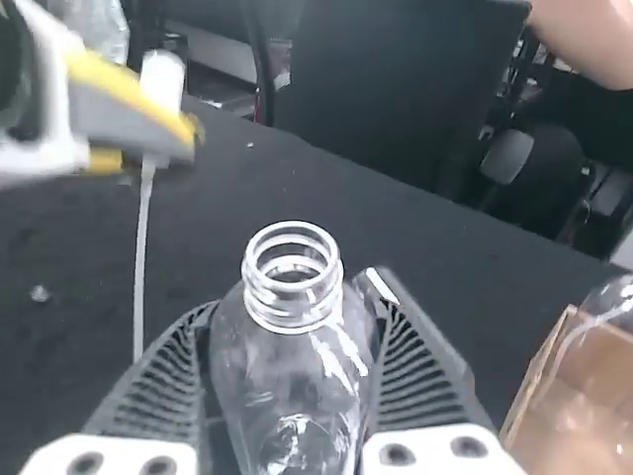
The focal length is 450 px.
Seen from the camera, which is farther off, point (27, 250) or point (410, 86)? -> Point (410, 86)
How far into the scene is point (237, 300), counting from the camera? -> ~0.111m
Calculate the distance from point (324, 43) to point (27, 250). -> ~0.518m
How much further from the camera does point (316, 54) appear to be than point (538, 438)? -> ~0.449m
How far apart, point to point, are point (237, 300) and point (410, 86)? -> ~0.590m
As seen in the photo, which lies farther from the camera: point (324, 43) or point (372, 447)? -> Point (324, 43)
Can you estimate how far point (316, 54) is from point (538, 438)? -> ~0.599m
